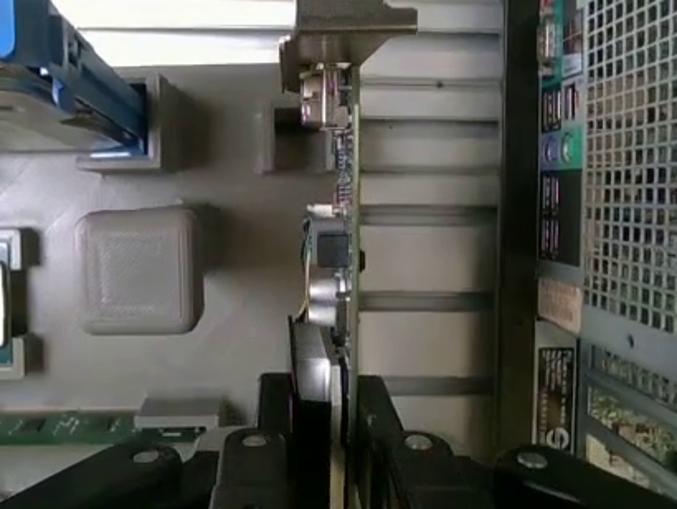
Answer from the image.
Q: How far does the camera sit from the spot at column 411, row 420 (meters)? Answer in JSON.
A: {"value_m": 0.309}
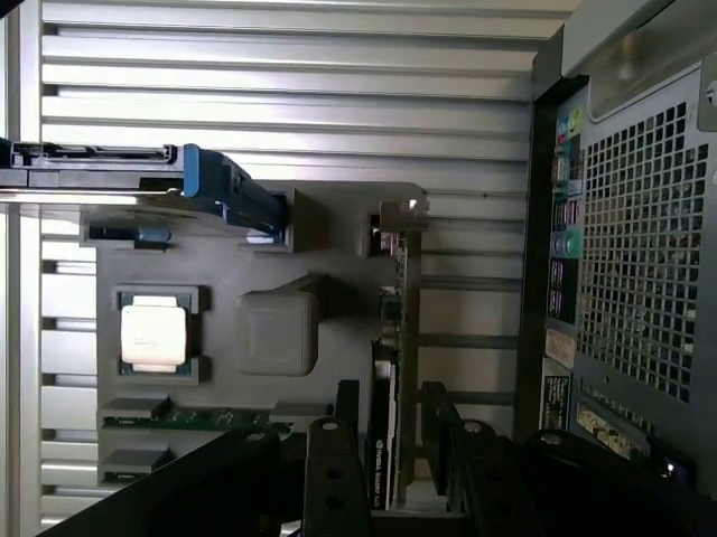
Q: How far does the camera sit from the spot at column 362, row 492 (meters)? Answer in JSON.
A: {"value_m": 0.080}
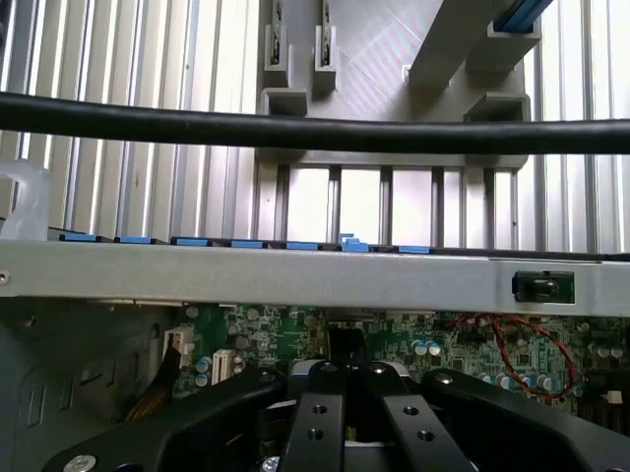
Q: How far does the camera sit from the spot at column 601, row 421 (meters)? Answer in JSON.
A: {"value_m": 0.255}
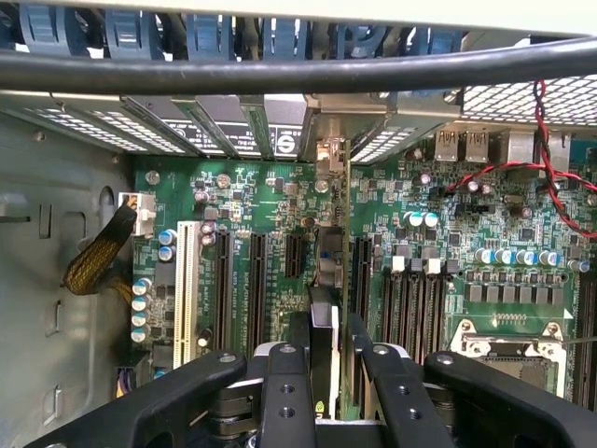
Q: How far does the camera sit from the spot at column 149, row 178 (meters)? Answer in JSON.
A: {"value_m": 0.217}
